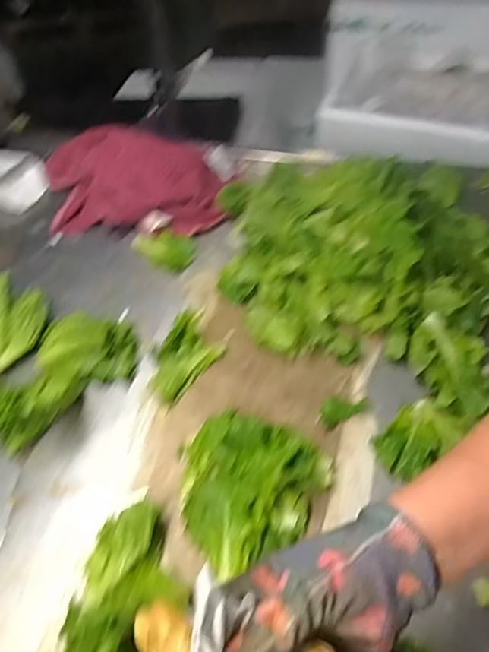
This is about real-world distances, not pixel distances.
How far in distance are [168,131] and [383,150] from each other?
0.430 meters

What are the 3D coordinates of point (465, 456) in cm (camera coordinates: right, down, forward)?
(13.7, 8.1, 29.7)

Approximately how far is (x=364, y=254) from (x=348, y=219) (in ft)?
0.208

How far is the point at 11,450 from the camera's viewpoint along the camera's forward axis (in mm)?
500

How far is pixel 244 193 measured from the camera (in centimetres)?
66.7

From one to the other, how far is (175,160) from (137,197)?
0.239ft

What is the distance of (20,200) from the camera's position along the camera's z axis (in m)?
0.754

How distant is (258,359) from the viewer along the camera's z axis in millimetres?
551

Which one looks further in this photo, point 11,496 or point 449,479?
point 11,496

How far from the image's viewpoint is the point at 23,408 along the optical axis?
0.459 meters

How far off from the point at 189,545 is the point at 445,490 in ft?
0.814

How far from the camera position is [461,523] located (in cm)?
27.4

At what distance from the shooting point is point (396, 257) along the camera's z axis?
1.768 feet

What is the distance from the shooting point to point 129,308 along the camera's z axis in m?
0.606

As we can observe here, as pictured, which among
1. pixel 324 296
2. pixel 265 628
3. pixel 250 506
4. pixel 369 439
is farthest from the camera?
pixel 324 296

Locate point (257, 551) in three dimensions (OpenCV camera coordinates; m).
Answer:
(0.011, 0.196, 0.417)

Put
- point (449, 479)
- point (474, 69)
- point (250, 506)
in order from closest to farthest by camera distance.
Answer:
point (449, 479) < point (250, 506) < point (474, 69)

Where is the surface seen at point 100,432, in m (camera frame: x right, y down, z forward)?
(-0.155, 0.115, 0.516)

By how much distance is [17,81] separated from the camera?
1.326 metres

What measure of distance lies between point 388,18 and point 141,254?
2.914 feet

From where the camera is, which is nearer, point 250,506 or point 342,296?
point 250,506

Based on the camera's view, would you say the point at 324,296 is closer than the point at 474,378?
No

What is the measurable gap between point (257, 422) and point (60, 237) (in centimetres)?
43.1
